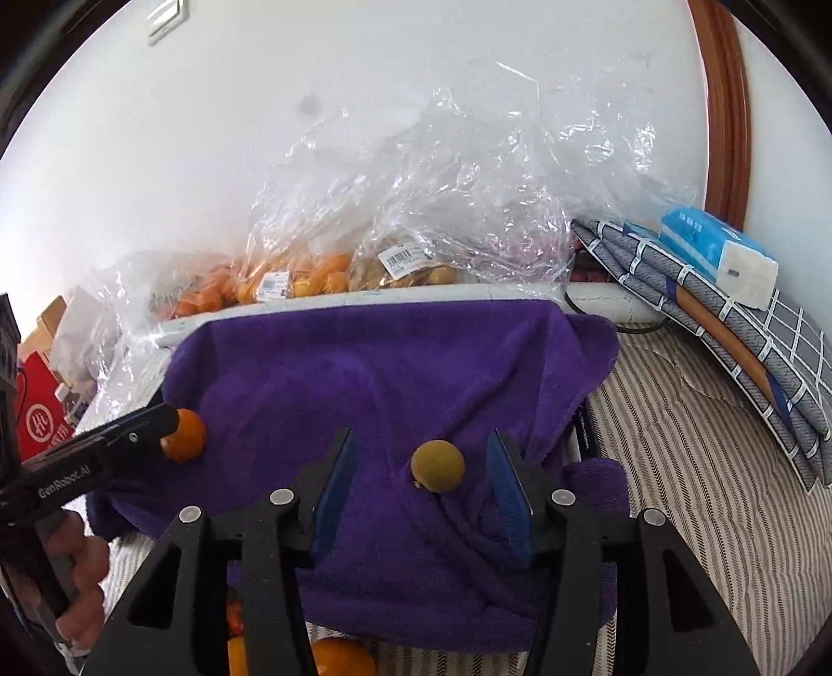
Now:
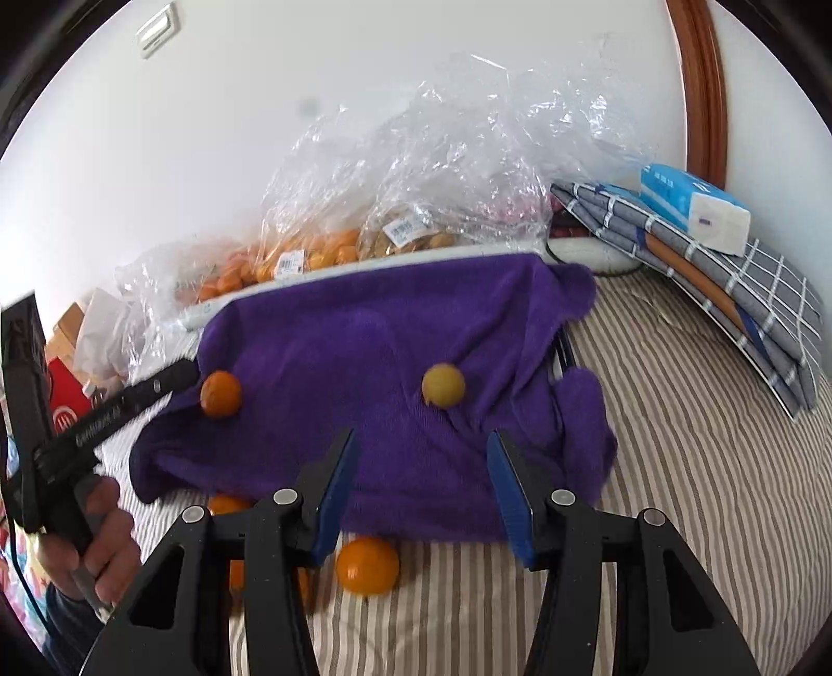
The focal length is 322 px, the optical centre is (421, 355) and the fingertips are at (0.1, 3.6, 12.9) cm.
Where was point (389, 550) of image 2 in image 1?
[363, 656]
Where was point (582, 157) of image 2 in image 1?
[618, 192]
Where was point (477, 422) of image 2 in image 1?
[475, 512]
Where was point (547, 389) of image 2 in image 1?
[561, 474]
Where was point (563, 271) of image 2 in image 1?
[582, 323]
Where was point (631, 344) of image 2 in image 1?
[651, 413]
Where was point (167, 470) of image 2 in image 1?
[122, 515]
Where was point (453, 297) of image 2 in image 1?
[454, 346]
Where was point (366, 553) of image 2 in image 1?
[337, 660]
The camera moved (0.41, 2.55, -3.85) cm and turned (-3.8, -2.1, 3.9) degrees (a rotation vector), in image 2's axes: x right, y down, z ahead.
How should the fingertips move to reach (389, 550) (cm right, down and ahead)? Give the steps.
In image 1: (363, 656)
Lens distortion: too large to triangulate
Depth ≈ 13.6 cm
Right of the camera ≈ -1.6 cm
Down from the camera ≈ 9.6 cm
Offset = (right, down, depth) - fingertips = (-1.6, 9.6, 13.6) - (0.1, 3.6, 12.9) = (-1.7, 6.0, 0.7) cm
If I closed now, would that point be between the fingertips? no
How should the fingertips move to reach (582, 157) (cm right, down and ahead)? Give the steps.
In image 1: (618, 192)
Lens distortion: large, but it has little effect on this depth
Without the rotation = (618, 192) rotated by (3.8, 2.1, -3.9) degrees = (630, 145)
Disparity in x = 630 - 582 = 48 px
Pixels from centre = 630 - 421 = 209 px
Depth = (focal length × move right - pixels from centre × move ahead) / disparity = (322 × 0.41 - 209 × (-3.85)) / 48 = (132.02 - (-804.65)) / 48 = 936.67 / 48 = 19.5 cm
Right of the camera ≈ 12.7 cm
Down from the camera ≈ -15.6 cm
Offset = (right, down, depth) - fingertips = (12.7, -15.6, 19.5) - (0.1, 3.6, 12.9) = (12.6, -19.2, 6.6) cm
If I closed now, would that point be between the fingertips? no
